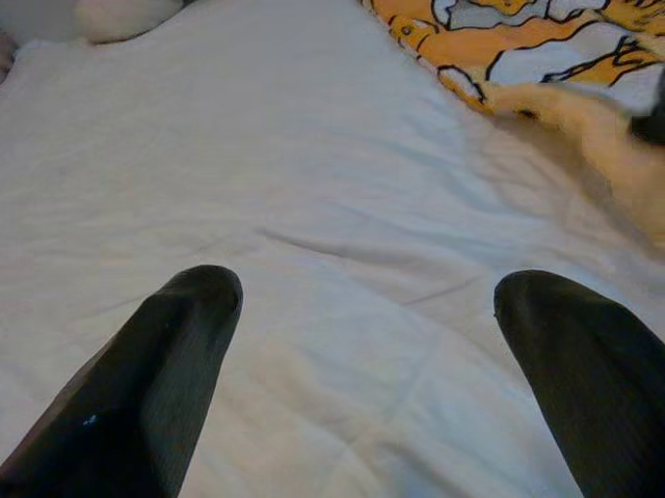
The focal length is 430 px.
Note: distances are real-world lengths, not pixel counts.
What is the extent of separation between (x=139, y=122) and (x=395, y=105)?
39.4cm

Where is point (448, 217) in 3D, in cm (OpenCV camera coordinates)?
(9.4, -2.7, 35.7)

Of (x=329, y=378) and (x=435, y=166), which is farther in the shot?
(x=435, y=166)

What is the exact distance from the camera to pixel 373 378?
0.934 ft

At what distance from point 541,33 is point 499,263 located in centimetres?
33.6

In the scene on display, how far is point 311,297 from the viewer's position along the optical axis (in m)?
0.340

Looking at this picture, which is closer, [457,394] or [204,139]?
[457,394]

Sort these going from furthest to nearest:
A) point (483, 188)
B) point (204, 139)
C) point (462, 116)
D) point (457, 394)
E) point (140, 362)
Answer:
point (204, 139), point (462, 116), point (483, 188), point (457, 394), point (140, 362)

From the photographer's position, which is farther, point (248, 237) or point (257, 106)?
point (257, 106)

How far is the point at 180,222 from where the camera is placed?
45.0 cm

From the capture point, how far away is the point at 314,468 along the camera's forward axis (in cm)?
26.2

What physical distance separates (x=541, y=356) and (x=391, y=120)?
420 millimetres

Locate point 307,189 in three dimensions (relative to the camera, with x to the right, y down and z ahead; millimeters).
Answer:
(-30, -61, 430)

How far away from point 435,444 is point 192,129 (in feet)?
1.655

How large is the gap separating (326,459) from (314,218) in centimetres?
21.0

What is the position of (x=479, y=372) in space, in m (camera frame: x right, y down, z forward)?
(0.091, 0.079, 0.269)

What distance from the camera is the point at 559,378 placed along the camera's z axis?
0.078 m

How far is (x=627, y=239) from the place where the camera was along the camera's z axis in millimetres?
300

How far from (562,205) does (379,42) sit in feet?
1.293

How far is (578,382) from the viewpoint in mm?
73

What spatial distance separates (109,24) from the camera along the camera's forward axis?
0.892 meters

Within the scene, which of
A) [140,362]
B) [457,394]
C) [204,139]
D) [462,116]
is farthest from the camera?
[204,139]

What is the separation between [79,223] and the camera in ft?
1.635
